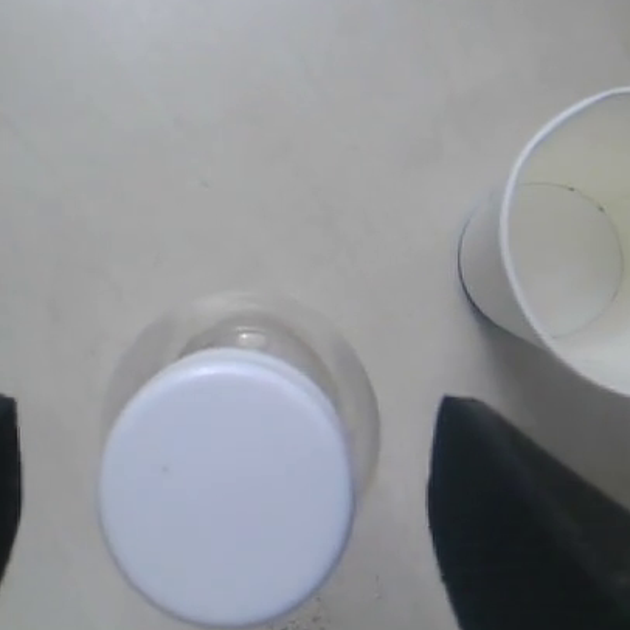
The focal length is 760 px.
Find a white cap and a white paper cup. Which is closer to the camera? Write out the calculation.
White cap: at (227, 486), depth: about 11.3 cm
White paper cup: at (599, 253), depth: about 26.2 cm
Depths: 11.3 < 26.2
Closer to the camera: white cap
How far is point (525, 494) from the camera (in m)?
0.089
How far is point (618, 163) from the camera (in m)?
0.230
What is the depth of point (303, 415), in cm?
11.4
